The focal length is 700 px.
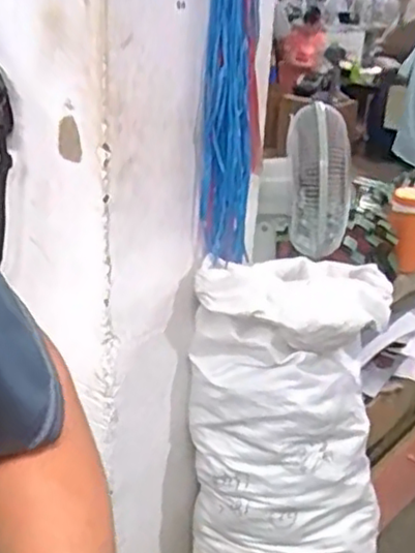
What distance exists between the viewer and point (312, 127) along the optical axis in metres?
1.573

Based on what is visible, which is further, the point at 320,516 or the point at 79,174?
the point at 320,516

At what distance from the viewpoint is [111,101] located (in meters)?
1.090

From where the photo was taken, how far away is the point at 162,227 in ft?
4.298

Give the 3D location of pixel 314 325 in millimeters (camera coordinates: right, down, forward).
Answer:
(193, 89, 1284)

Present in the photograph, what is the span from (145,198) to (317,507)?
0.689 metres

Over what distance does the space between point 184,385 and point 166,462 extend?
19.1cm

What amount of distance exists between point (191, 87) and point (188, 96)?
17 millimetres

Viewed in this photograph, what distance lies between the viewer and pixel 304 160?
1610mm

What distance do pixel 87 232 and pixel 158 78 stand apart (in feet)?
0.939

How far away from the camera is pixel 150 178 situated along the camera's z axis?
1269 mm

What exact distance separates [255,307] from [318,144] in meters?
0.467

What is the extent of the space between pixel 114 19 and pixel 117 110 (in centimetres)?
13.5

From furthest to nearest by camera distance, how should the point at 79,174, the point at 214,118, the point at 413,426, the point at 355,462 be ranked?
1. the point at 413,426
2. the point at 355,462
3. the point at 214,118
4. the point at 79,174

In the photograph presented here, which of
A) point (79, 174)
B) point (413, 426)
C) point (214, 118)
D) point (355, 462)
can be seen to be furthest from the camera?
point (413, 426)

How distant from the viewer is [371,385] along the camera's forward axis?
89.20 inches

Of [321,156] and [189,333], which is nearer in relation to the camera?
[189,333]

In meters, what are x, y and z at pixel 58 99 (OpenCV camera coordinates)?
(-0.240, -0.285, 1.137)

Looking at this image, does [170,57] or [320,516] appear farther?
[320,516]

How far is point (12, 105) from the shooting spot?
1199 millimetres

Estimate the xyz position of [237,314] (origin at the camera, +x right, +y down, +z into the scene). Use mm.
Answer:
(55, 71, 1295)

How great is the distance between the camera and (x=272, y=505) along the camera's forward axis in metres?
1.374

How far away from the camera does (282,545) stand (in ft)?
4.571
